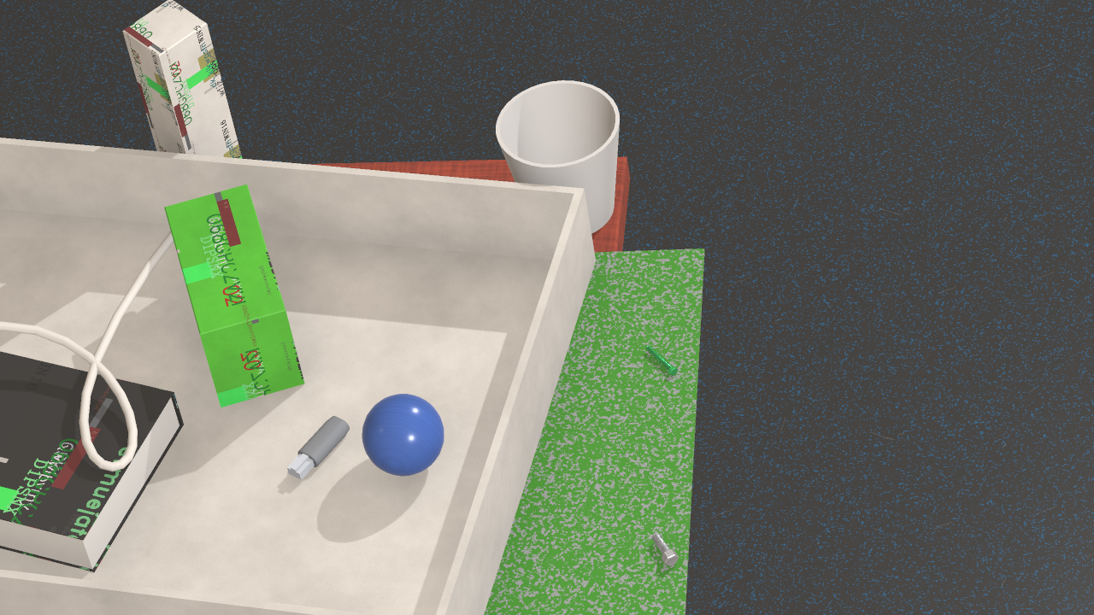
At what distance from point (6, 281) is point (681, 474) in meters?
0.552

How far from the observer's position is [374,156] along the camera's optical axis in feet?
12.009

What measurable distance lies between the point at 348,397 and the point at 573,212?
0.207 metres

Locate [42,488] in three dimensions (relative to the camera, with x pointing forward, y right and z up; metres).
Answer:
(2.364, -0.347, -0.124)

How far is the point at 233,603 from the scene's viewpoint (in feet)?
7.302

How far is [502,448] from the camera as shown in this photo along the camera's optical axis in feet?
7.532

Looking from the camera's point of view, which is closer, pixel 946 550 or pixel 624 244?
pixel 946 550

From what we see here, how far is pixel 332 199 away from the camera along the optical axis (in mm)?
2513

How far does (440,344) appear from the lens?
2.460 m

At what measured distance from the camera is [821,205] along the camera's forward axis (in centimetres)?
352.9

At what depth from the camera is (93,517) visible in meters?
2.340

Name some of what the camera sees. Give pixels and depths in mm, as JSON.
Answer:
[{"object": "ball", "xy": [402, 435], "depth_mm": 2338}, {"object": "bolt", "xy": [666, 552], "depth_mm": 2295}]

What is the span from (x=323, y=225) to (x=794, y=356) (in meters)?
0.954

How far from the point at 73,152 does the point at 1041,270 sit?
1227 millimetres

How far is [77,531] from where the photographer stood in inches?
91.84

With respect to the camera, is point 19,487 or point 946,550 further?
point 946,550

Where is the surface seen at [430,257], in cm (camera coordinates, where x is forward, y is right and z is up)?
(252.1, -8.6, 3.7)

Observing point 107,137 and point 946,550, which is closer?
point 946,550
